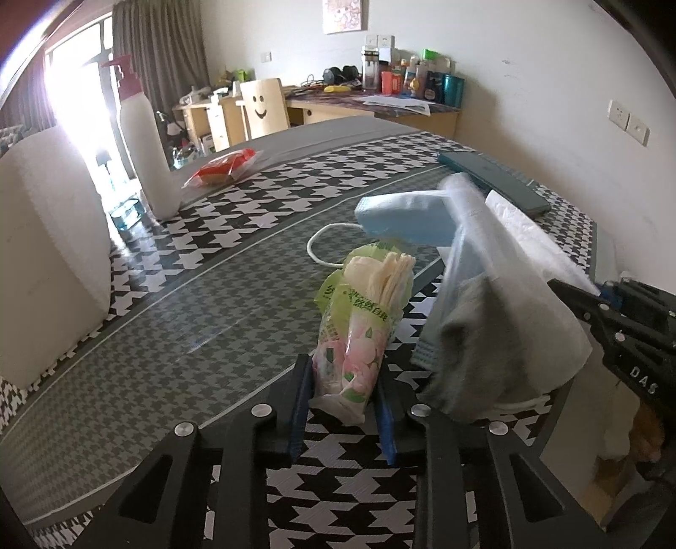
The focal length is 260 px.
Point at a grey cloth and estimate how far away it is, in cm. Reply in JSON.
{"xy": [469, 333], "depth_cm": 7.9}
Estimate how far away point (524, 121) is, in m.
0.643
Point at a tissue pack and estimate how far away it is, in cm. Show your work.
Pixel: (363, 312)
Edge pixels: (321, 314), (390, 340)
Apparent size = √((390 − 321)² + (340 − 314)²) = 74 px
Physical size ≈ 3.0 cm
Depth = focal length × physical size ÷ apparent size = 260 × 3.0 ÷ 74 = 10.5 cm
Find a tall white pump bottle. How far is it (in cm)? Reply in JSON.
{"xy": [142, 139], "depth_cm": 15.9}
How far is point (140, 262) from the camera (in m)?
0.187
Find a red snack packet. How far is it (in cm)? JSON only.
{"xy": [223, 166], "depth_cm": 25.7}
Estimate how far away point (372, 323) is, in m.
0.098
